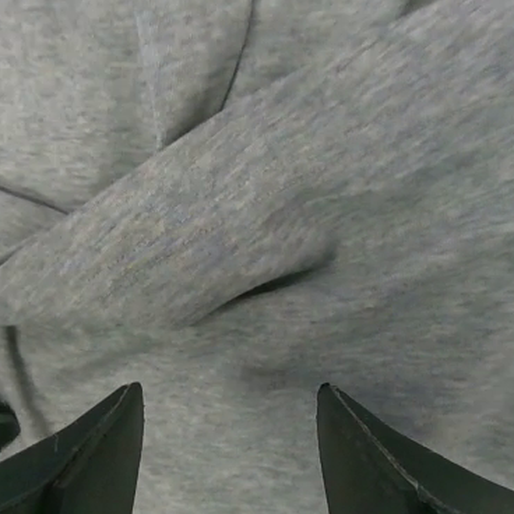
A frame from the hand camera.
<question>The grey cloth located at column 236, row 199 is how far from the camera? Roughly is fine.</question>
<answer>152 millimetres</answer>
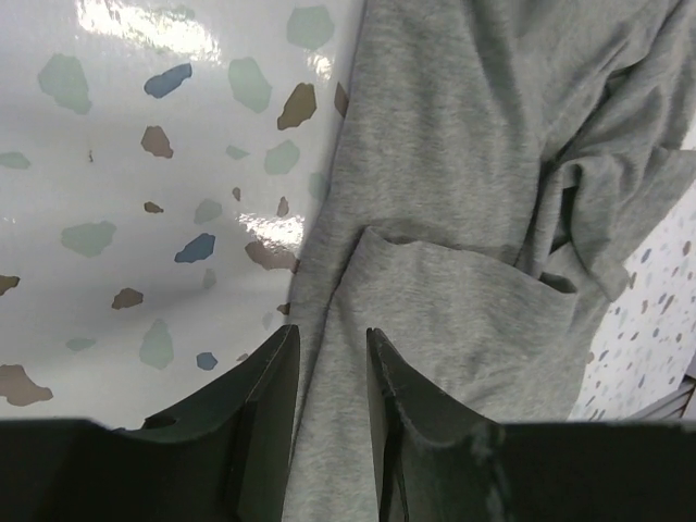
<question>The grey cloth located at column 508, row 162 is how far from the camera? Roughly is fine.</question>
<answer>219 millimetres</answer>
